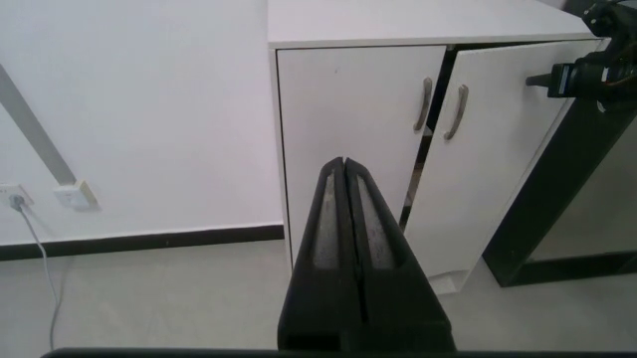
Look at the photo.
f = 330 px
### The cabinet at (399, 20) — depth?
489 mm.

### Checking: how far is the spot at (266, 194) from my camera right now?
989 mm.

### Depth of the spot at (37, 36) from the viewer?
640 mm.

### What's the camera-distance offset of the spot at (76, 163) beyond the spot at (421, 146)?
264 mm.

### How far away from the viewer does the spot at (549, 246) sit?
877 mm.

